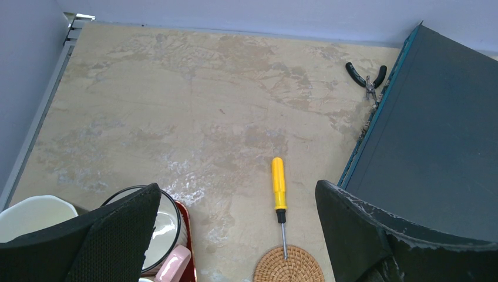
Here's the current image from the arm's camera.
How far apart are the fingertips and the yellow screwdriver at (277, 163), in mm?
248
Relative to the hand, does the tan woven coaster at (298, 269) fall on the left or right?
right
Robot, how far forward along the gripper's axis is the tan woven coaster from your fingertips, in mm?
22
